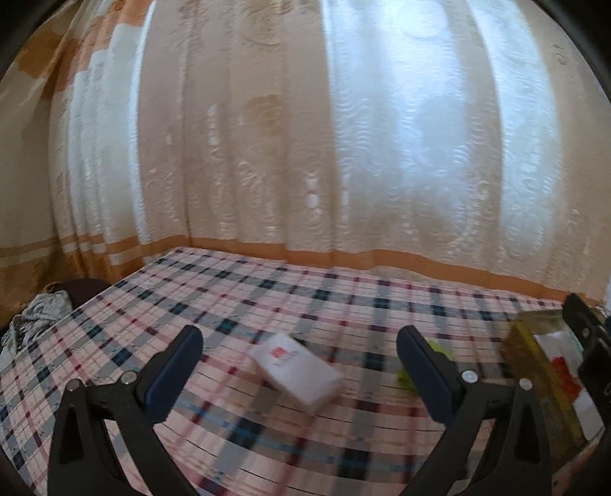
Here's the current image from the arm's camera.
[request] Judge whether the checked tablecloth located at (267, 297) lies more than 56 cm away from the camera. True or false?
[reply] False
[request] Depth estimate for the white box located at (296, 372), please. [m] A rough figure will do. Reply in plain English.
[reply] In camera coordinates, the white box located at (296, 372) has a depth of 0.17 m.
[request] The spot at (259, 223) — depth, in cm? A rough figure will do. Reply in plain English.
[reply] Along the camera's viewing axis, the spot at (259, 223) is 41 cm out.
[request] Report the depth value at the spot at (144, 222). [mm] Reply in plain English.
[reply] The estimated depth of the spot at (144, 222) from the camera is 453 mm.
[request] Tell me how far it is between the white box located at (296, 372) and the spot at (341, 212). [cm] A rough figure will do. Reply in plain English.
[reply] Measured point to point, the white box located at (296, 372) and the spot at (341, 212) are 25 cm apart.
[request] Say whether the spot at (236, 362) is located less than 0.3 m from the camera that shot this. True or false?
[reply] True
